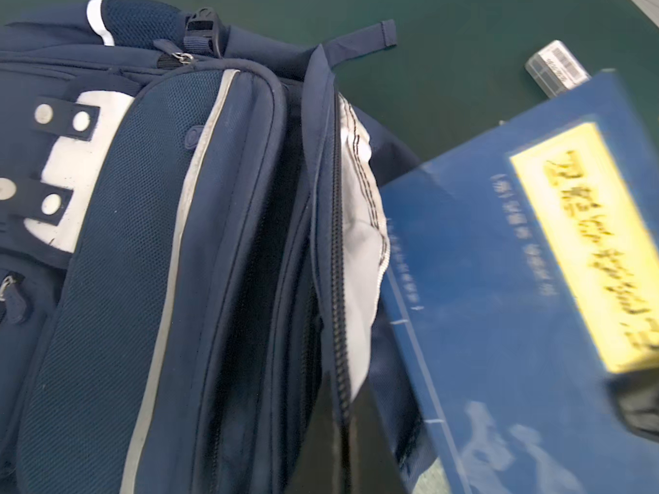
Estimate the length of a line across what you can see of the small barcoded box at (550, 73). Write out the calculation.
Physical span ≈ 4.6 cm
Opposite edges: (538, 84), (573, 56)
Span in the image = √((573 − 538)² + (84 − 56)²) = 45 px
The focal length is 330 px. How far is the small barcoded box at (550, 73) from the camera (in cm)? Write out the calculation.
Depth = focal length × physical span / span in the image = 330 × 4.6 / 45 = 33.7 cm
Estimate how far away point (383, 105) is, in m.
0.339
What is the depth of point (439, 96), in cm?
34.5
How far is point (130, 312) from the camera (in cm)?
17.3
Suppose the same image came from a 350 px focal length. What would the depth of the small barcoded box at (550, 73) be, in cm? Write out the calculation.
Depth = focal length × physical span / span in the image = 350 × 4.6 / 45 = 35.8 cm
